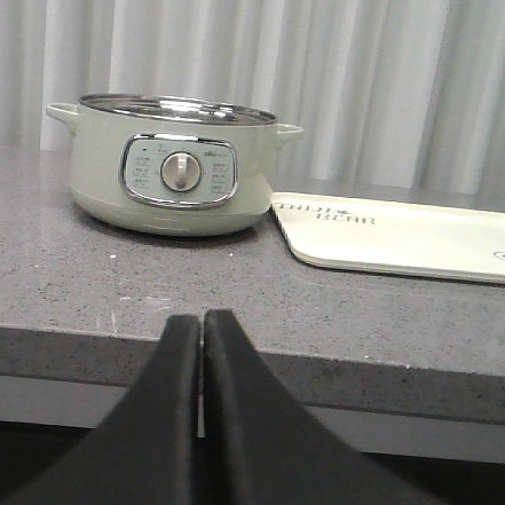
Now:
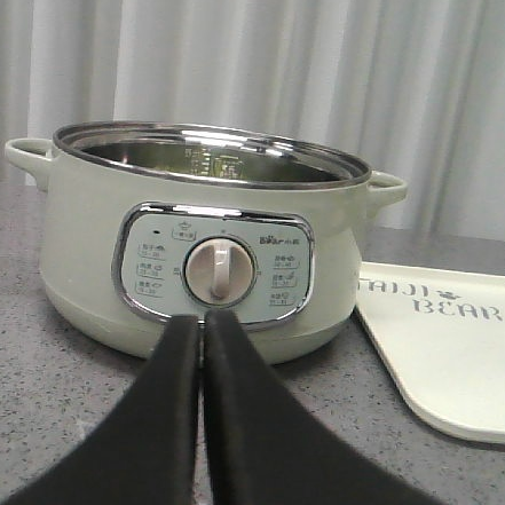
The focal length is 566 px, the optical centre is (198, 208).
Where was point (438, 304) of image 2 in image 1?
[333, 215]
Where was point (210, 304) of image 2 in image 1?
[176, 190]
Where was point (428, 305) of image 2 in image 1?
[327, 216]
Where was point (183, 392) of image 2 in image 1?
on the gripper
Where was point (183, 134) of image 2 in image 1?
[160, 103]
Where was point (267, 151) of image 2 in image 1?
[215, 113]
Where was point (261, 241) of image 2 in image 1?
[205, 154]
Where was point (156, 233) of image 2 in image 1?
[144, 150]
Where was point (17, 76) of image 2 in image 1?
[32, 65]
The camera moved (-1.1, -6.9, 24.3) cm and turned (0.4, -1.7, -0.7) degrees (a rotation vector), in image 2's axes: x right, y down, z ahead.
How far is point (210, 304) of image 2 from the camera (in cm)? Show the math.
Same point in image 1: (176, 190)
Lens distortion: small
With the camera's turn undone = (176, 190) rotated by (-0.4, 1.7, 0.7) degrees = (193, 194)
Disparity in y = 194 - 304 = -110 px
Pixels from centre = 194 - 208 = -14 px
Depth = (focal length × move down - pixels from centre × move ahead) / disparity = (566 × (-6.9) - (-14) × 24.3) / (-110) = (-3905.4 - (-340.2)) / (-110) = -3565.2 / (-110) = 32.4 cm
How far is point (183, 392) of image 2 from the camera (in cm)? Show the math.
Same point in image 1: it moves with the camera, so can't triangulate
Depth by eye ≈ 8.4 cm
